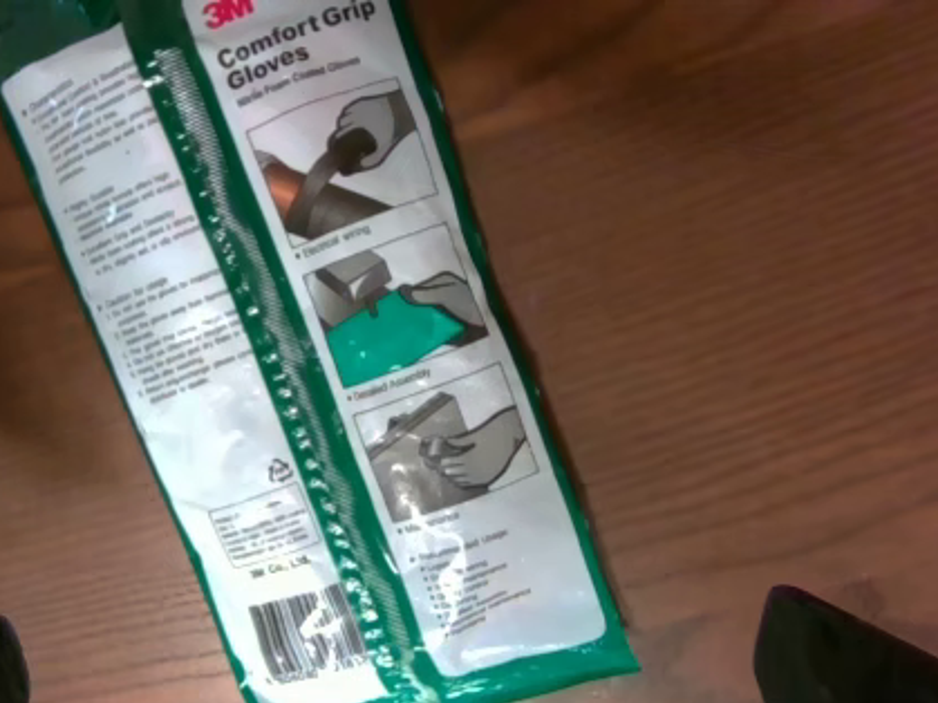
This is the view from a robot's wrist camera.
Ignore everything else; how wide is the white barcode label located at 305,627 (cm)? 3.5 cm.
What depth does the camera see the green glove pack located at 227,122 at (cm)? 22.4 cm.
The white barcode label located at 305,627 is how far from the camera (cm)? 25.3 cm.
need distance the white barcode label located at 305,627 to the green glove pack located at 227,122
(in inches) 6.7 in.
